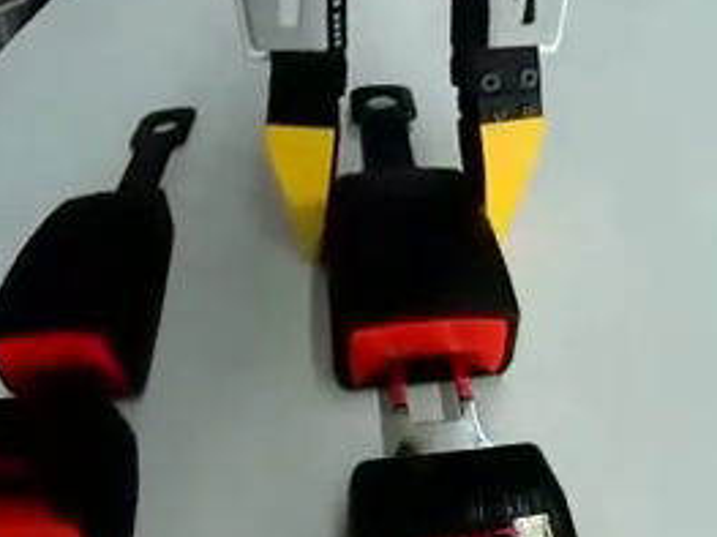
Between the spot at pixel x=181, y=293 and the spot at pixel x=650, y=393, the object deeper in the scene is the spot at pixel x=181, y=293.
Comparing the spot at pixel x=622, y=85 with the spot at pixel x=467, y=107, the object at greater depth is the spot at pixel x=622, y=85.
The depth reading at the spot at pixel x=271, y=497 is 14.1 centimetres.
